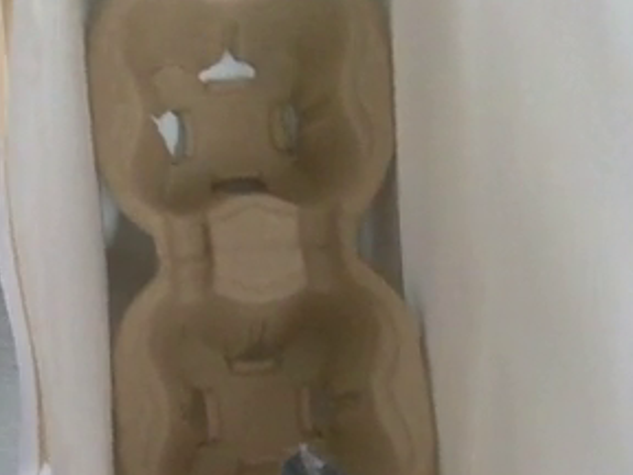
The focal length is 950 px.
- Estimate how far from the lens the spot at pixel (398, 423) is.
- about 33.6 cm
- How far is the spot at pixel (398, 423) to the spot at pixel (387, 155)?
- about 9.4 cm
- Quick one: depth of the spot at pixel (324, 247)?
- about 34.4 cm
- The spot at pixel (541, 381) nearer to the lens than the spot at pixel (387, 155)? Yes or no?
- yes
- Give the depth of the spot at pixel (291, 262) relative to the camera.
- about 33.6 cm
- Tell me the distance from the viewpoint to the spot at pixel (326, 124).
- about 36.3 cm
